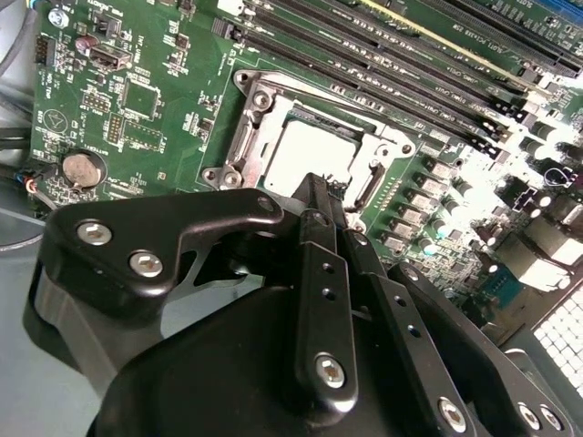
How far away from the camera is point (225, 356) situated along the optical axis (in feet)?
0.216

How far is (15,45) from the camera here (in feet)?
0.455

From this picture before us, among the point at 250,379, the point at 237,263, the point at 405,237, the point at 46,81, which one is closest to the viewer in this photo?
the point at 250,379

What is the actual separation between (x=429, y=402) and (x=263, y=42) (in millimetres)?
160

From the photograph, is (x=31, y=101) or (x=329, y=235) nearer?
(x=329, y=235)

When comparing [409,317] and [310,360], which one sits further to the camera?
[409,317]

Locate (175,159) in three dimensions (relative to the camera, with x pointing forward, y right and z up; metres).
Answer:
(0.201, -0.064, 0.032)

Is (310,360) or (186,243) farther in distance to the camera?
(186,243)

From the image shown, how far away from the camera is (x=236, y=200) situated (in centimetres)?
10.7

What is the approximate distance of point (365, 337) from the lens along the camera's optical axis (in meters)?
0.085

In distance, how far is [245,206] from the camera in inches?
4.18

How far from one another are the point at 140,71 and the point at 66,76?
38 mm

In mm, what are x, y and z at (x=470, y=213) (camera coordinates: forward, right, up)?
(219, 110, 2)

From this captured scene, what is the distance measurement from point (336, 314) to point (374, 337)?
1.5 centimetres

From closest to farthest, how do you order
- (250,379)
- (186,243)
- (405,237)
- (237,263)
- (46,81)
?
(250,379) < (186,243) < (237,263) < (46,81) < (405,237)

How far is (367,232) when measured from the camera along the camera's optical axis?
0.225m

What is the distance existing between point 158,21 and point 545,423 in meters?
0.201

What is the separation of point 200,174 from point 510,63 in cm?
17.0

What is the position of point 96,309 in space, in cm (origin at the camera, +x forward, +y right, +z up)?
(6.9, -3.7, -1.8)

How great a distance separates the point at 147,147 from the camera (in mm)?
197

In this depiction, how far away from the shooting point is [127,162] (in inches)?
7.94

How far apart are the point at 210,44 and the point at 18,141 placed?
0.129 meters

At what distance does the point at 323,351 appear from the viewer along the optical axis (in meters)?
0.067
